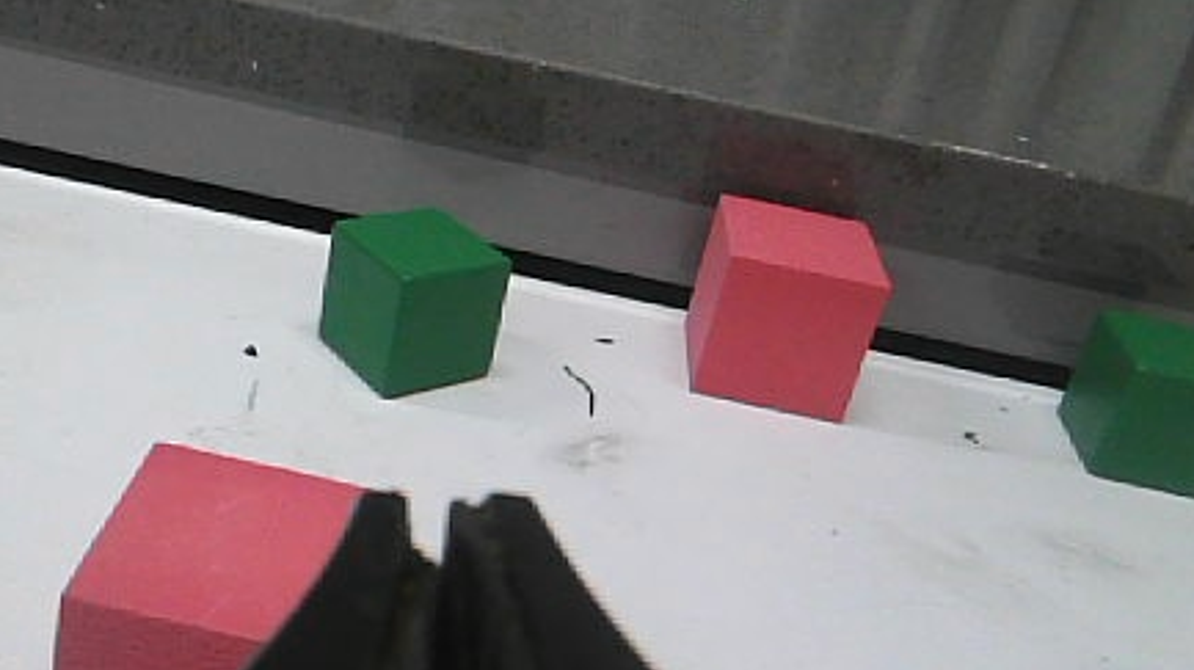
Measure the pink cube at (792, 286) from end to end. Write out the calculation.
Real size ≈ 8.0 cm
Edges: (766, 406), (809, 212)
Size in the image = √((809 - 766)² + (406 - 212)²) = 199 px
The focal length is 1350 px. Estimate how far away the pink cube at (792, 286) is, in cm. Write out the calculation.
Distance from the camera = focal length × real size / size in the image = 1350 × 8.0 / 199 = 54.3 cm
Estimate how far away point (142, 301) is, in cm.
51.0
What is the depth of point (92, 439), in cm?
42.8
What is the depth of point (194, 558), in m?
0.29
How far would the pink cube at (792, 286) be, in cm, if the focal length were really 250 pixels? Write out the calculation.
Distance from the camera = focal length × real size / size in the image = 250 × 8.0 / 199 = 10.1 cm
